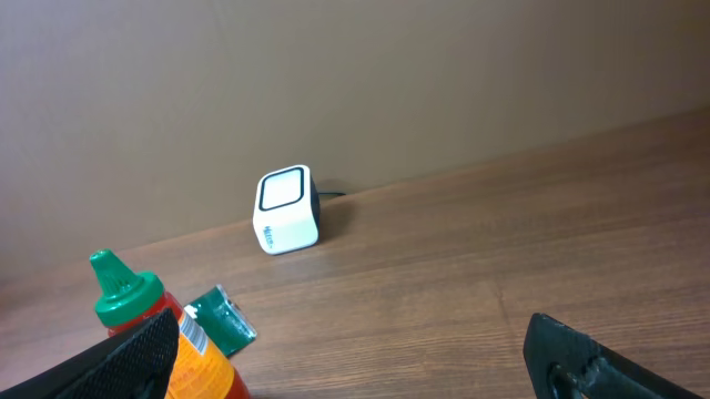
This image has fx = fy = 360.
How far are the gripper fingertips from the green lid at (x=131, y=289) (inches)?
Around 7.1in.
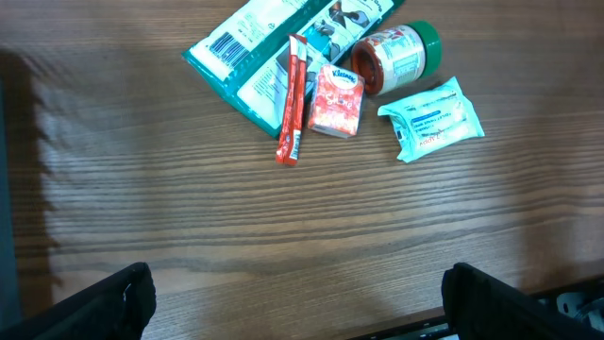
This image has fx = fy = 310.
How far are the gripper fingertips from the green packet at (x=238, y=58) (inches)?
Around 12.0in.
